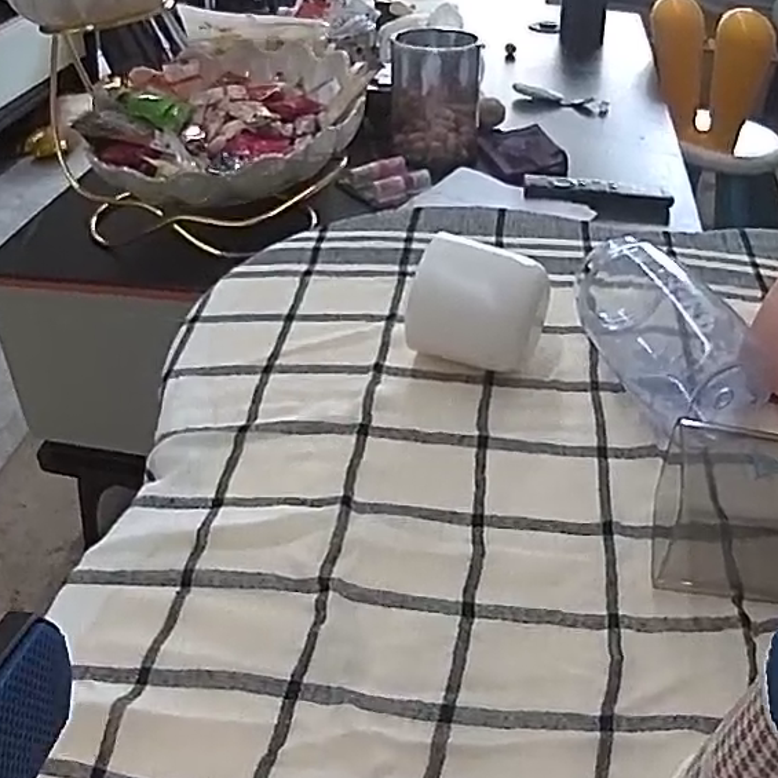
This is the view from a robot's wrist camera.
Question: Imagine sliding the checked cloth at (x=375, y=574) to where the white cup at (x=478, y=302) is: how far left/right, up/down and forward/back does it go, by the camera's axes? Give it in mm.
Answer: Right 50 mm / up 124 mm / forward 84 mm

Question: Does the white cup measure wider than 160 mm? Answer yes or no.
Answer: No

